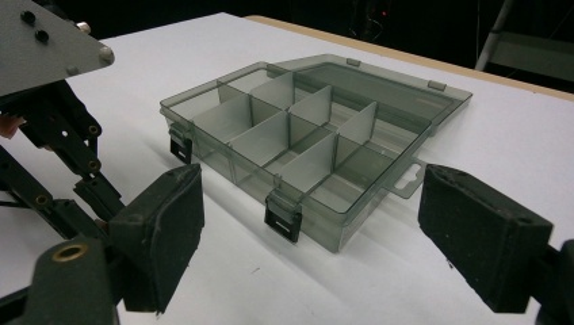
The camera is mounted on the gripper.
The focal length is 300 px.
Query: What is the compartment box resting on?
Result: It is resting on a white tabletop.
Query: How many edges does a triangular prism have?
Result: Nine edges
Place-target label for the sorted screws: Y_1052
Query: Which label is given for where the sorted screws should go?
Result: Y_1052
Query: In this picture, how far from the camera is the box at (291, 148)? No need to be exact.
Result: 27 centimetres
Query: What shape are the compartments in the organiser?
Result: They are roughly rectangular.
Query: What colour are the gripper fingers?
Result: The gripper fingers are black.
